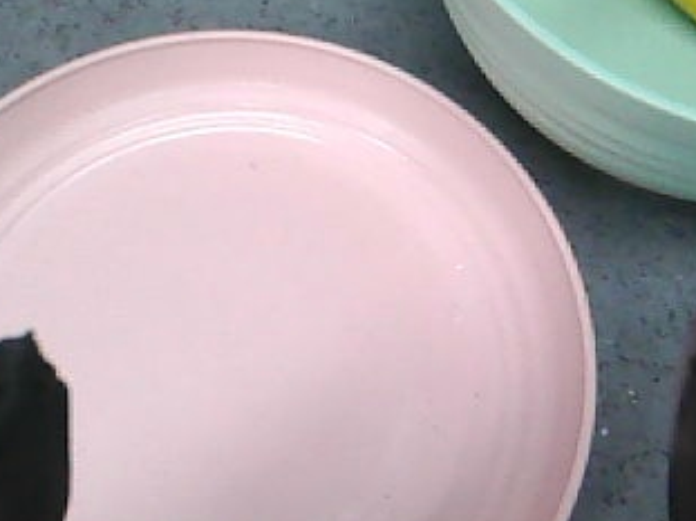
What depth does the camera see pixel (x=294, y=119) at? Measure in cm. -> 33.9
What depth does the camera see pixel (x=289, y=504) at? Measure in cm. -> 29.4
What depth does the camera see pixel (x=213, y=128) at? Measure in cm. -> 33.9
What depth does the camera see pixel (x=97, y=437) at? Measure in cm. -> 30.1
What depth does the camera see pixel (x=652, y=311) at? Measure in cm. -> 32.3
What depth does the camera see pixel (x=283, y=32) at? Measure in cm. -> 36.5
